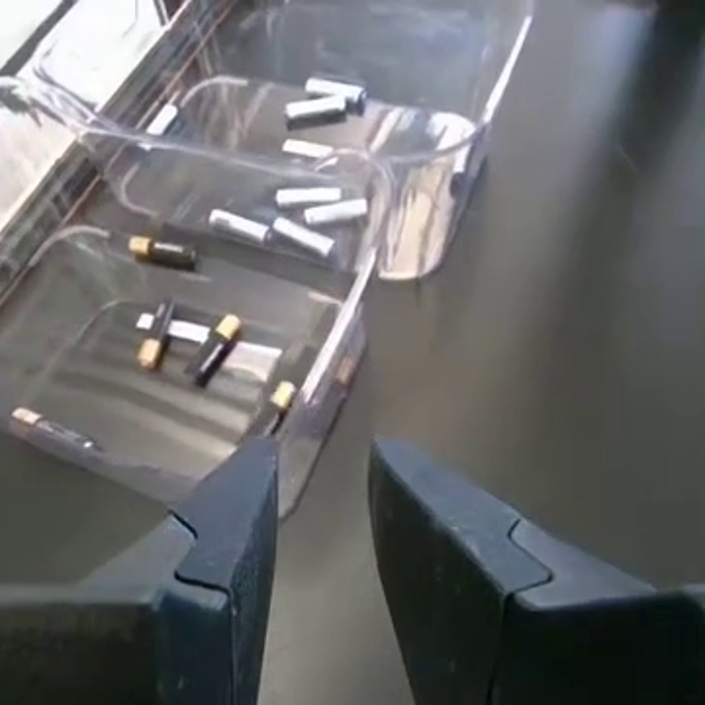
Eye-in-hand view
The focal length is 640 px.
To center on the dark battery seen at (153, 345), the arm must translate left.
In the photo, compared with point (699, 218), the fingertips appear lower.
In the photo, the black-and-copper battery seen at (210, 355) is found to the left of the gripper.
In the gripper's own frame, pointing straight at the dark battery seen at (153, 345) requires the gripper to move down.
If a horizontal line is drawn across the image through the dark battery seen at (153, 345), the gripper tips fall below it.
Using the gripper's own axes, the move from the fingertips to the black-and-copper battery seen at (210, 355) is 4.2 centimetres to the left, 6.6 centimetres down and 24.2 centimetres forward.
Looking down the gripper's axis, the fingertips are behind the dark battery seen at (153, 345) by 24.8 centimetres.
